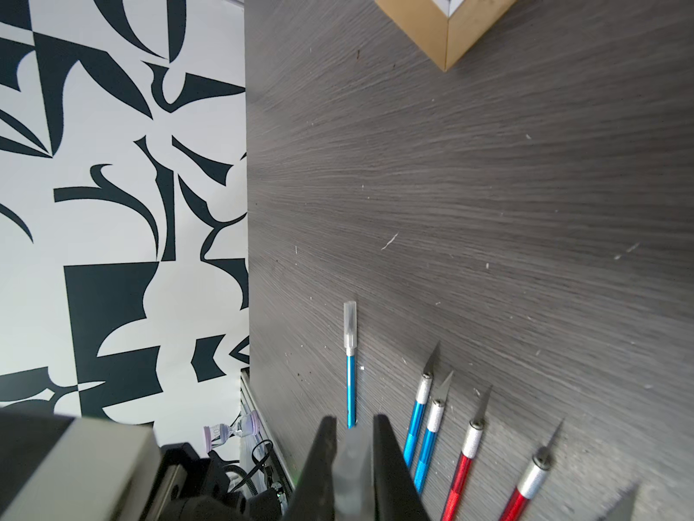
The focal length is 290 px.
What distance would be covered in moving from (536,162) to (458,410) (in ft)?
0.469

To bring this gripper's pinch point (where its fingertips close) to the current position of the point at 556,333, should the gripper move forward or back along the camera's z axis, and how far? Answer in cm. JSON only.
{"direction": "forward", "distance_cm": 3.8}

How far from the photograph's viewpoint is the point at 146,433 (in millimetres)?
87

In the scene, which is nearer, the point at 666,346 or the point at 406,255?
the point at 666,346

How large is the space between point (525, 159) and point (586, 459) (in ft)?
0.435

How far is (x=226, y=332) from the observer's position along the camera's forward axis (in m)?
0.667

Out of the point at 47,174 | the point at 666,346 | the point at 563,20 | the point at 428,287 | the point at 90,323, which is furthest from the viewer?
the point at 90,323

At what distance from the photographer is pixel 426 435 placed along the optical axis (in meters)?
0.196

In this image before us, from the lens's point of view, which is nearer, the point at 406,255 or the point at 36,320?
the point at 406,255

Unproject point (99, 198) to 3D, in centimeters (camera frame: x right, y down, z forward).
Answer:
(-42.0, -9.8, 51.6)

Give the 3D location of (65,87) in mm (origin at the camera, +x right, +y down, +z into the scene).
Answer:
(-436, -251, 473)

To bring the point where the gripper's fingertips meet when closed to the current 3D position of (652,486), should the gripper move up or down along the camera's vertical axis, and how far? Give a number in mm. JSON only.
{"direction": "down", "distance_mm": 31}

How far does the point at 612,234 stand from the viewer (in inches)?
4.46

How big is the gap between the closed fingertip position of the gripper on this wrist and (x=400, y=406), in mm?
152

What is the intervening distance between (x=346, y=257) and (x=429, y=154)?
12.6 cm

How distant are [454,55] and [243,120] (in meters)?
0.548

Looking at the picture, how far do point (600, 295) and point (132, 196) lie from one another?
0.655 m

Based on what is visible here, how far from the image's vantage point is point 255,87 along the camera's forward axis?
1.652 feet

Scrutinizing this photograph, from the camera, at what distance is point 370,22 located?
23.2 cm

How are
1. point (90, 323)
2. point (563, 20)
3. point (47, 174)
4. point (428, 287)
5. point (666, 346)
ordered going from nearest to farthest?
1. point (666, 346)
2. point (563, 20)
3. point (428, 287)
4. point (47, 174)
5. point (90, 323)

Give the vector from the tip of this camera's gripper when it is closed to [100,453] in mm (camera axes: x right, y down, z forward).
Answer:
(-71, -3, -14)

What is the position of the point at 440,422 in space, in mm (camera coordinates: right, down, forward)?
(64, 103, 195)

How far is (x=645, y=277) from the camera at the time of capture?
0.106 metres

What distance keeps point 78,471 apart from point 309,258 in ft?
0.934

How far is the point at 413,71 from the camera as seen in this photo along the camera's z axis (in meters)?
0.197

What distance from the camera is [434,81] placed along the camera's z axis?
183 millimetres
